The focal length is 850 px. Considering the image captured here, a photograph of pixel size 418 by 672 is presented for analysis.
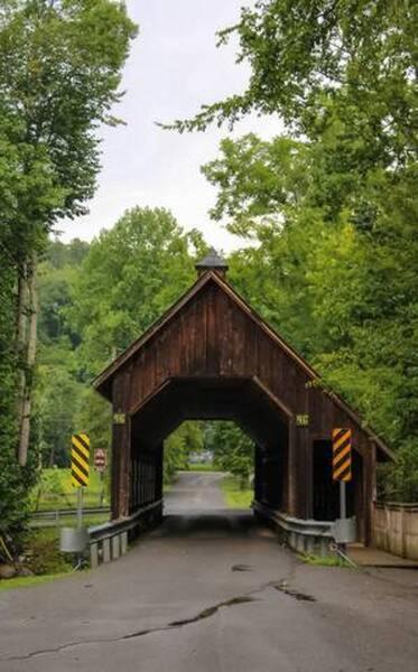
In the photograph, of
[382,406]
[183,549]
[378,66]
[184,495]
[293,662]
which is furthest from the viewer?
[184,495]

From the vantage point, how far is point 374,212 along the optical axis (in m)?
13.3

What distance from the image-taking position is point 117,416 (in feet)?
69.2

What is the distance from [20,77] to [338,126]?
9.89m

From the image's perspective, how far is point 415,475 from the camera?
57.7 feet

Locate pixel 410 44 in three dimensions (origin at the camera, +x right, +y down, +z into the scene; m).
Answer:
(2.68, -3.88, 11.29)

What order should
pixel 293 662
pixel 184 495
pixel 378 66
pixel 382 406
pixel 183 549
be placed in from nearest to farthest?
pixel 293 662, pixel 378 66, pixel 382 406, pixel 183 549, pixel 184 495

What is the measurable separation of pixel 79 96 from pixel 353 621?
1712 centimetres

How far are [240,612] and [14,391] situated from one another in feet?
33.5

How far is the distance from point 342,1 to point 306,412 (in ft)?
48.4

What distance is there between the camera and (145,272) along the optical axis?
187 feet

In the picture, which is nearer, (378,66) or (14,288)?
(378,66)

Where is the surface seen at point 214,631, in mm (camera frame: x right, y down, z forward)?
(59, 3103, 8914)

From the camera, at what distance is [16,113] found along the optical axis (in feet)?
72.0

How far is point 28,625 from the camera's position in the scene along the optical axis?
941cm

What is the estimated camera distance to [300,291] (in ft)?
109

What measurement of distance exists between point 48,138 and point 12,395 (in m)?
8.00

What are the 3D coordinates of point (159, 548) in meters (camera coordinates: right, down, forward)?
(-1.17, 5.04, 20.14)

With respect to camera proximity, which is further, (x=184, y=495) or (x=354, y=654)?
(x=184, y=495)

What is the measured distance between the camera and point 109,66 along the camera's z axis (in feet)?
76.5

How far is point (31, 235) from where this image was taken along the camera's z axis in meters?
20.1

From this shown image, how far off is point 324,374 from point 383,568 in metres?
4.12

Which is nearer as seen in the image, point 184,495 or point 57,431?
point 184,495
